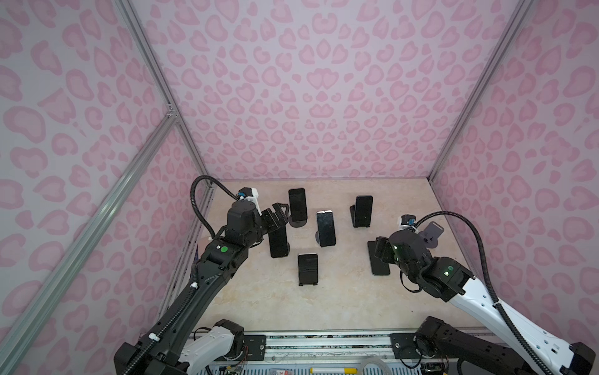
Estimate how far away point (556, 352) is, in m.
0.40
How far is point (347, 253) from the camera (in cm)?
96.9
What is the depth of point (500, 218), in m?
0.86
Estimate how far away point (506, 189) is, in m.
0.82
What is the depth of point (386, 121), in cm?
102.1
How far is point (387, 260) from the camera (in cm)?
66.7
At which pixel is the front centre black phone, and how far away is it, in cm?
(307, 274), 83.9 cm
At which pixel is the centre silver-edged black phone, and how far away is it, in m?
(326, 232), 0.958 m
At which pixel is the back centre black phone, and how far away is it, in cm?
(297, 195), 97.0 cm
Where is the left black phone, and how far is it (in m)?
(278, 240), 0.909 m
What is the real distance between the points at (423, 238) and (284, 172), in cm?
72.4
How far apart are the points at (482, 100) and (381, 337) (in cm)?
96.1
